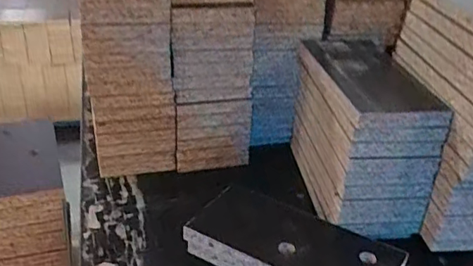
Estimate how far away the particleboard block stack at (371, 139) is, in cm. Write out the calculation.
Opposite edges: (368, 40), (368, 237)
Real size ~ 22.2 cm
Size in the image = 237 - 40 = 197 px
Focal length ~ 520 px
Depth = focal length * real size / size in the image = 520 * 22.2 / 197 = 58.6 cm
